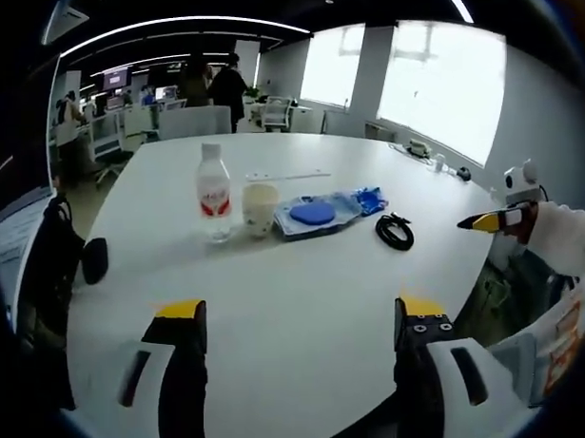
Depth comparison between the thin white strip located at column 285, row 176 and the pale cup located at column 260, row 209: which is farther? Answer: The thin white strip
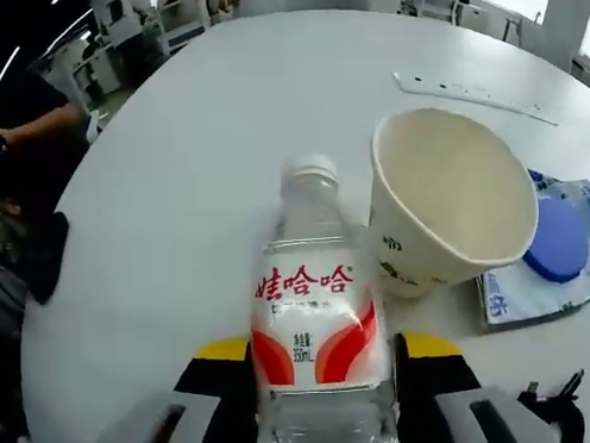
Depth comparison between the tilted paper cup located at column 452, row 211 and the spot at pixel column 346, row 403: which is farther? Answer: The tilted paper cup located at column 452, row 211
